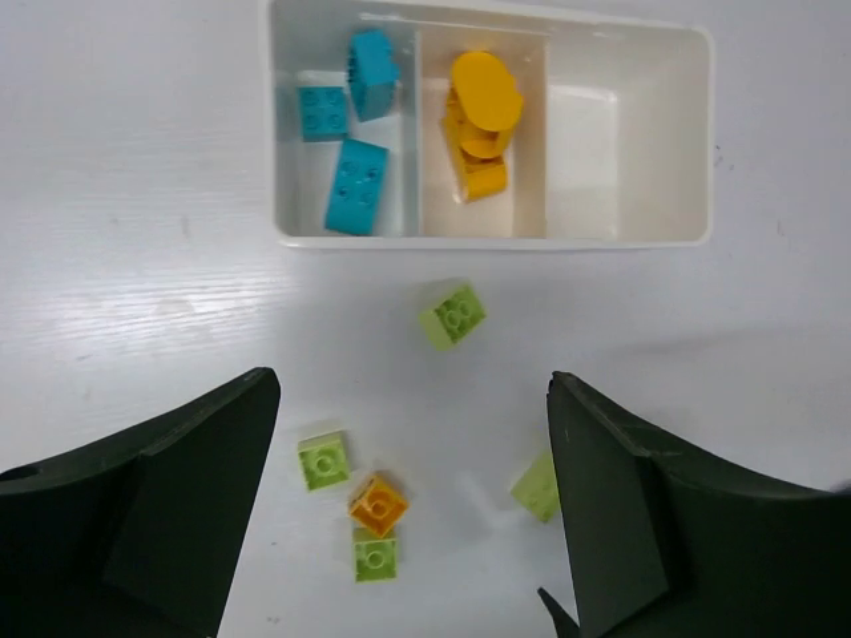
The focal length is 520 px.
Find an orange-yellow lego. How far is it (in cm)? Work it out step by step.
Pixel: (376, 505)
Opposite edges: (357, 489), (396, 522)
Size in the image = √((396 - 357)² + (522 - 489)²) = 51 px
True size ≈ 3.7 cm
Distance from the camera = focal length · true size / size in the image = 520 · 3.7 / 51 = 37.7 cm
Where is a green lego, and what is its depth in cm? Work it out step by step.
Pixel: (374, 552)
Opposite edges: (374, 534), (374, 580)
Size in the image = 580 - 534 = 46 px
True size ≈ 3.5 cm
Distance from the camera = focal length · true size / size in the image = 520 · 3.5 / 46 = 39.6 cm
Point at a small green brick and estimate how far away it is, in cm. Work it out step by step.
Pixel: (323, 459)
Opposite edges: (318, 438), (330, 485)
Size in the image = √((330 - 318)² + (485 - 438)²) = 49 px
True size ≈ 3.5 cm
Distance from the camera = focal length · true size / size in the image = 520 · 3.5 / 49 = 37.1 cm
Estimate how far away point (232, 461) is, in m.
0.12
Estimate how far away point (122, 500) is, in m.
0.08
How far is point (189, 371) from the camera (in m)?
0.36
